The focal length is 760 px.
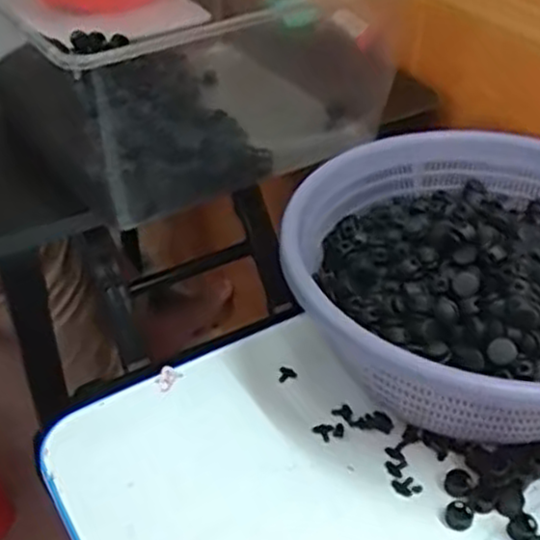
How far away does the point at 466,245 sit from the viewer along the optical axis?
1.745 feet

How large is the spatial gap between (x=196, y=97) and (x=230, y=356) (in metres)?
0.250

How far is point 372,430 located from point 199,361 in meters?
0.146

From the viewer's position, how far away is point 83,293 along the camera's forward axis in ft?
3.452

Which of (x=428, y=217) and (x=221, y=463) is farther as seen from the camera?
(x=428, y=217)

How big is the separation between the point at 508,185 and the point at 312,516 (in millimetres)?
327

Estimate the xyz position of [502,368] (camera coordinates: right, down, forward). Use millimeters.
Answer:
(139, 59, 458)

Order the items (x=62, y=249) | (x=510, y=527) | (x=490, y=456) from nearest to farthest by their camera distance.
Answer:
(x=510, y=527), (x=490, y=456), (x=62, y=249)

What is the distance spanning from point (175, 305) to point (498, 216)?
0.885 metres

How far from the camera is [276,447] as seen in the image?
1.745ft

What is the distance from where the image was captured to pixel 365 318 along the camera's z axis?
51.0 cm

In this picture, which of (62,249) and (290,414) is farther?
(62,249)

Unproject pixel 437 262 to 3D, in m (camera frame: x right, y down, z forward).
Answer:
(0.118, -0.005, 0.541)

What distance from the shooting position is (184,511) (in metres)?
0.493

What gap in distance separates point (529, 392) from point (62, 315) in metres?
0.771

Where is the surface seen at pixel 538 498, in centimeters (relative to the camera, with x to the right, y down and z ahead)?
(17.6, 15.0, 50.2)

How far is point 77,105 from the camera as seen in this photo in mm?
743

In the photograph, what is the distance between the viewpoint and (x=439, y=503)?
0.496 meters

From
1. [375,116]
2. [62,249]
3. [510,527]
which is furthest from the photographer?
[62,249]

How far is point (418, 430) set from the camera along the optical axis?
539 millimetres

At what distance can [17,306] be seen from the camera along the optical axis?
988 mm

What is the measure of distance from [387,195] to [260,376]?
0.632ft

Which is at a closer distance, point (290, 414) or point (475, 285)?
point (475, 285)
